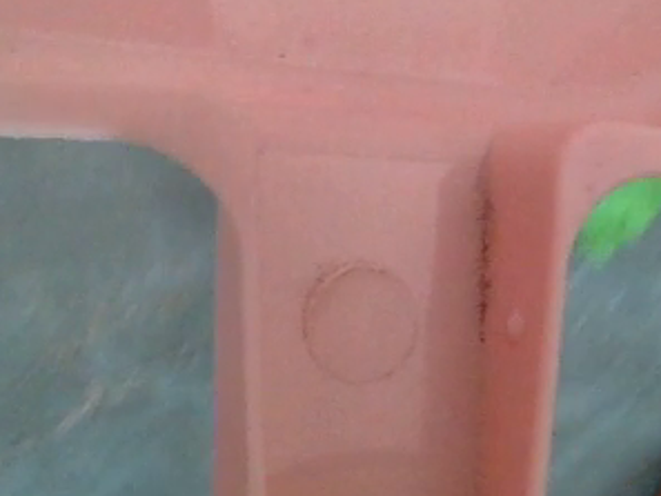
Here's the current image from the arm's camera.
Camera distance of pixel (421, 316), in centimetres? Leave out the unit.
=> 7.2
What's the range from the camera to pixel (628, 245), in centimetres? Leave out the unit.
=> 26.8
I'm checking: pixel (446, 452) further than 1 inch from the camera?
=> Yes
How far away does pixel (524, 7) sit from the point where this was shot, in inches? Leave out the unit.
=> 4.6
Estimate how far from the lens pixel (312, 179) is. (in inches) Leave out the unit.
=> 2.7
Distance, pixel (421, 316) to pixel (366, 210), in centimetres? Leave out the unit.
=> 1.0
